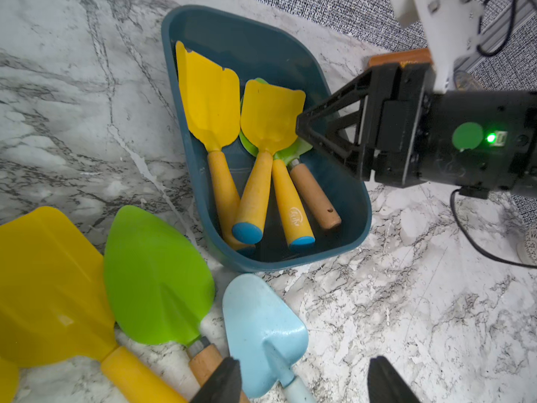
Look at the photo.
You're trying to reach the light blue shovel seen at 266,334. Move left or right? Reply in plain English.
Hmm, left.
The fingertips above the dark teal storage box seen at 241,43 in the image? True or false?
False.
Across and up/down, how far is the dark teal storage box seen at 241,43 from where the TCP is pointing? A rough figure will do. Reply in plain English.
Translate 2 inches left and 5 inches up.
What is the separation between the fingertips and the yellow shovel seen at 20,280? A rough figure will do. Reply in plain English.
7 inches away.
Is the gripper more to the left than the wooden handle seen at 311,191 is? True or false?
True.
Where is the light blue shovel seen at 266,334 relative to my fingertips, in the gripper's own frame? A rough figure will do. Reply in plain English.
You'd move 1 inch left, 3 inches down and 4 inches forward.
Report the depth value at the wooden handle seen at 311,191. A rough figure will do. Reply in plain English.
I'd estimate 10 inches.
